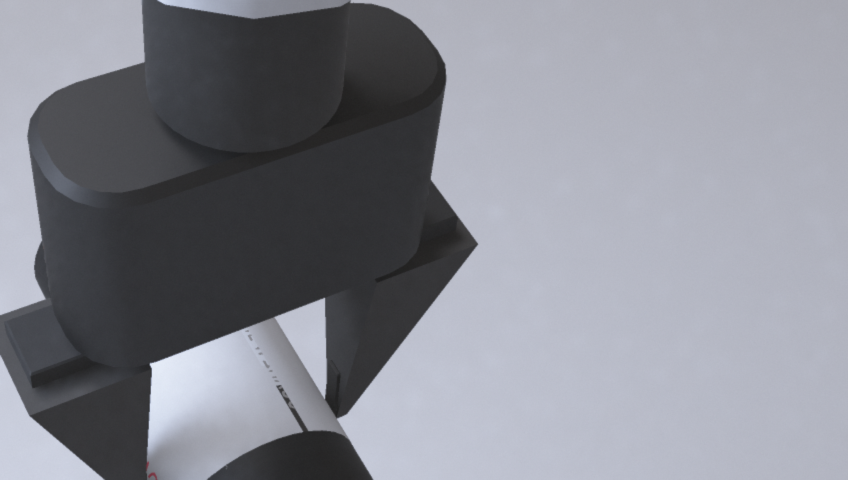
[request] From the camera's viewpoint, is point <639, 428> closer in than point <20, 45>? Answer yes or no.
[reply] yes
[request] So how far away from us is point <392, 239> in this picture? Report lengths in inches. Round it. Say it as you would aloud.
[reply] fourteen inches
[request] distance from point <20, 45> to point <240, 50>? Report lengths in inches. Round it. Say it as you would aloud.
[reply] forty-three inches
